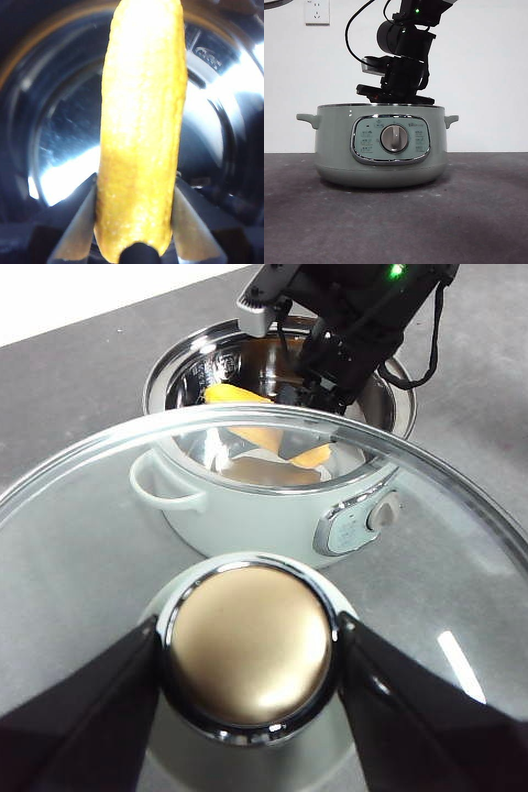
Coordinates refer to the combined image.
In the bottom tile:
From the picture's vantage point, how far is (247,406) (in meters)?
0.198

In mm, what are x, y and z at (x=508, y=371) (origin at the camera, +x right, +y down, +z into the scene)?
(324, -209, 679)

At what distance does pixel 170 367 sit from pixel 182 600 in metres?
0.399

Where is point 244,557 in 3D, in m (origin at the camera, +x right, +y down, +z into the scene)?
(-0.005, 0.007, 0.117)

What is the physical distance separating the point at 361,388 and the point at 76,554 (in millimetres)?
320

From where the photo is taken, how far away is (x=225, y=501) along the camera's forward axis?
0.390 metres

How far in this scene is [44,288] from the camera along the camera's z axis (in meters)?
0.709

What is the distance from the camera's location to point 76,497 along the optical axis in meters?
0.544

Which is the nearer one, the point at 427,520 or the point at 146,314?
the point at 427,520

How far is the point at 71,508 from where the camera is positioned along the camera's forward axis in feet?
1.760

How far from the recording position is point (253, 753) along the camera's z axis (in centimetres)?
11.5

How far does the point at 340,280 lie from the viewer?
0.356 m

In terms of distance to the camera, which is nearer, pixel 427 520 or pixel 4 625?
pixel 4 625

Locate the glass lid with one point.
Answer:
[55,550]

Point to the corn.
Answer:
(231, 395)

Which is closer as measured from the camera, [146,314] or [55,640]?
[55,640]

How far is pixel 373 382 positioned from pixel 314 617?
1.379 feet

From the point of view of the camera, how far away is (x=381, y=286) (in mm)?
352

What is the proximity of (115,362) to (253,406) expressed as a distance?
0.581 metres
